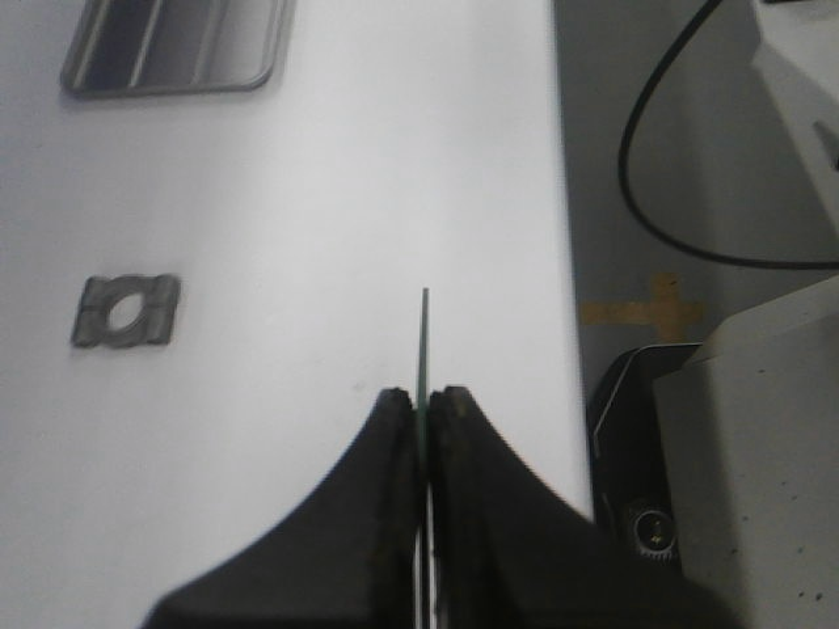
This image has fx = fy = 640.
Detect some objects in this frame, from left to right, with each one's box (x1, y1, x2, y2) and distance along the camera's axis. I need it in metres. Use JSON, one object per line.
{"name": "gray tray", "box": [62, 0, 288, 97], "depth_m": 0.446}
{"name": "gray metal block", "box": [72, 275, 180, 349], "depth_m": 0.347}

